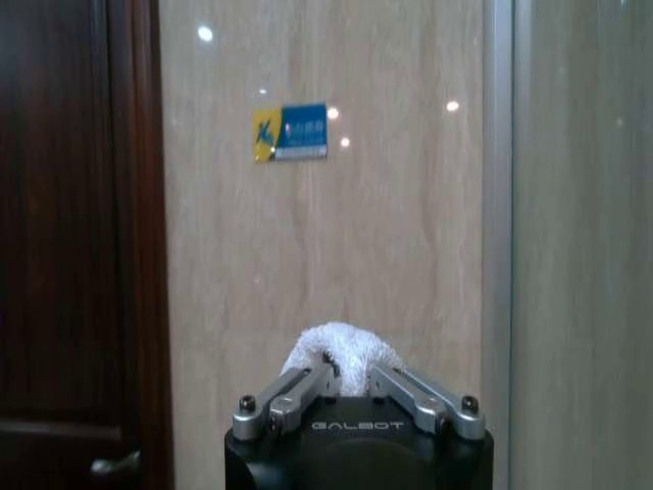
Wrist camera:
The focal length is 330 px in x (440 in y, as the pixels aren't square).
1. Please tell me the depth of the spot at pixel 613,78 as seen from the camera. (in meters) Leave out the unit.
0.404
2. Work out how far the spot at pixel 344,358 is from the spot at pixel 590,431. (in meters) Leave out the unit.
0.415
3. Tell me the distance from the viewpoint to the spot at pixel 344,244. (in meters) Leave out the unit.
0.479
